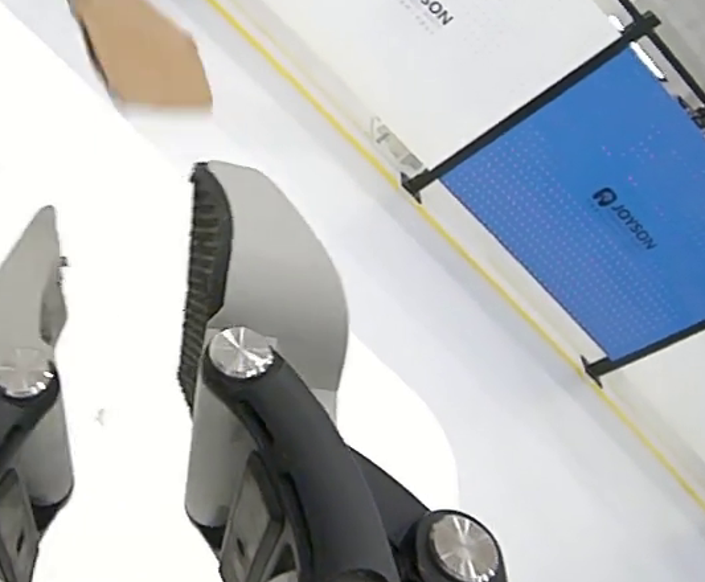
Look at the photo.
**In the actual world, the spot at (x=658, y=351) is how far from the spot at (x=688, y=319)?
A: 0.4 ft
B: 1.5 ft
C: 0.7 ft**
C

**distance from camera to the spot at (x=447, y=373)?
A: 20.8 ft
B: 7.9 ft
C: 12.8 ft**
B

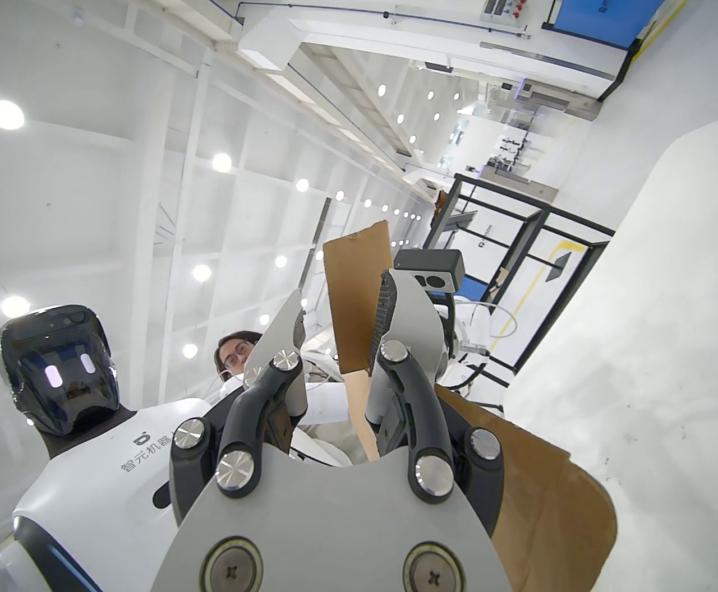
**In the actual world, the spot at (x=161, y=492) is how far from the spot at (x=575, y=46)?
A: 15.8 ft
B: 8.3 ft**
A

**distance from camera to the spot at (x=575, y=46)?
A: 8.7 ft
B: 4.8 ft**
A

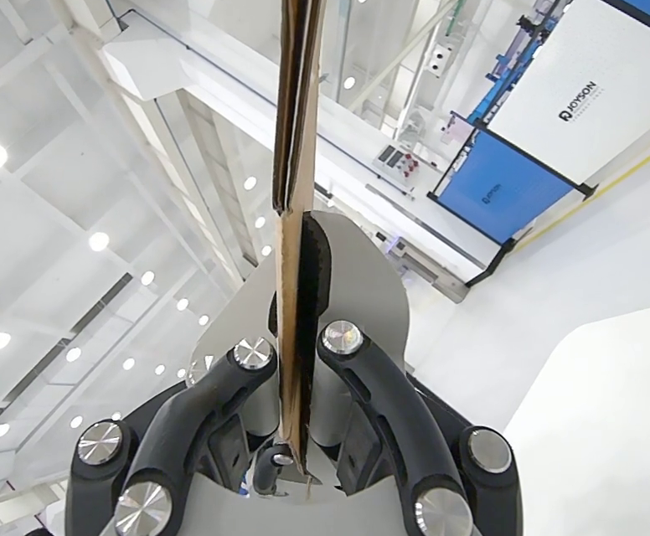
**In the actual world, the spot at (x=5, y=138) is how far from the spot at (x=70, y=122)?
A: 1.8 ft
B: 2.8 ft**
A

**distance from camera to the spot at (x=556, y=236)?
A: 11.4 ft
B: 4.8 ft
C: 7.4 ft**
A

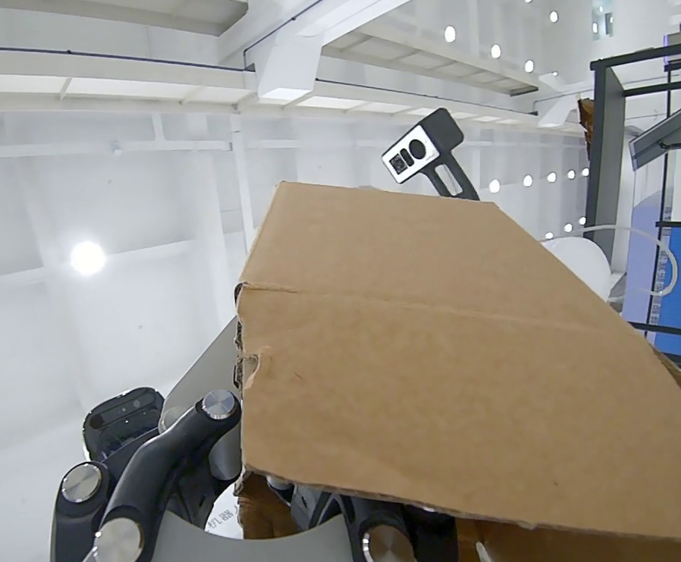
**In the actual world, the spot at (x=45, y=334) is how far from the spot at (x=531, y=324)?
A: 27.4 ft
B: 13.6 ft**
B

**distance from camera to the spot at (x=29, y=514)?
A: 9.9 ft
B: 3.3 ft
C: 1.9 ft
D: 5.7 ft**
A

